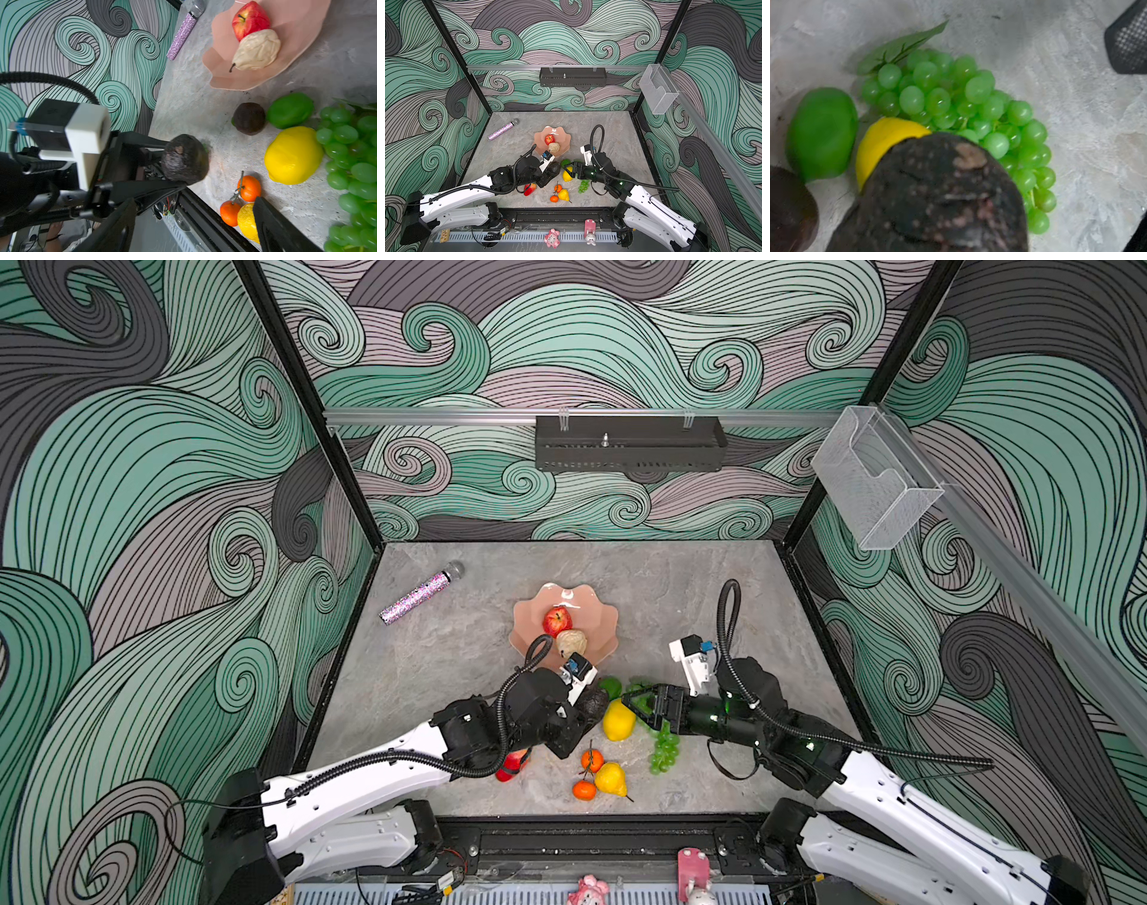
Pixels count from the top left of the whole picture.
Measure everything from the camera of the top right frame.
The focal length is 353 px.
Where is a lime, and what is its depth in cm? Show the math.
Pixel: (820, 133)
Opposite edges: (788, 127), (854, 142)
Size in pixels = √((854 - 788)² + (142 - 127)²) = 68 px
True size ≈ 4.5 cm
Depth = focal length × true size / size in pixels = 353 × 4.5 / 68 = 23.4 cm
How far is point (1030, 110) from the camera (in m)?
0.262
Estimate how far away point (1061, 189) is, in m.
0.305
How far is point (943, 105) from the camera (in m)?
0.247
